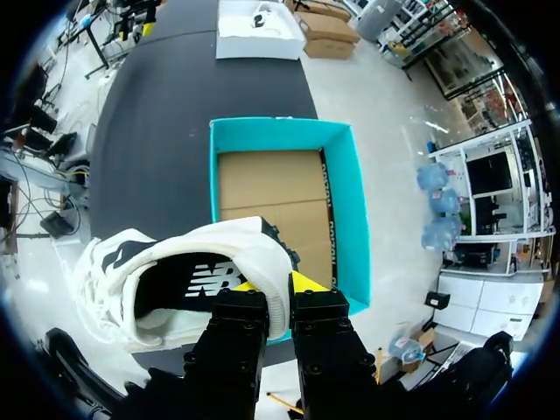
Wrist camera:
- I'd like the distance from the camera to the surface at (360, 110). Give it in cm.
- It's roughly 161.5 cm from the lens.
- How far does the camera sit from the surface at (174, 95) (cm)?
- 40.1 cm.
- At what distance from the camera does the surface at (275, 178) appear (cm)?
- Looks like 45.4 cm.
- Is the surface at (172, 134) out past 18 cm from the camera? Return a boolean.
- true
